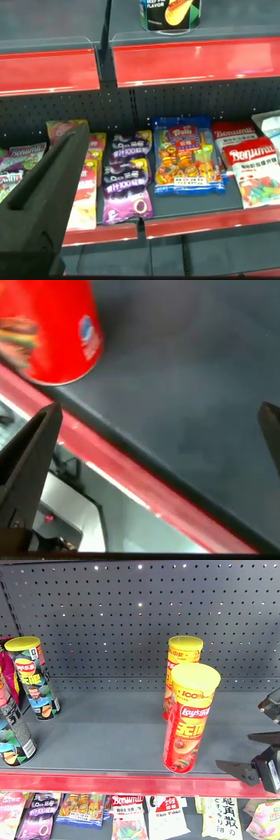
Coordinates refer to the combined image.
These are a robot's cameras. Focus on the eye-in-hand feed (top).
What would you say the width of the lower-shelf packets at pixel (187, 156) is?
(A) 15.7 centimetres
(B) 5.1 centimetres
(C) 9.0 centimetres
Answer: (A)
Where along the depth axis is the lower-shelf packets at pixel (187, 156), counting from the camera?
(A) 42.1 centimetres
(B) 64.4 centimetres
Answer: (B)
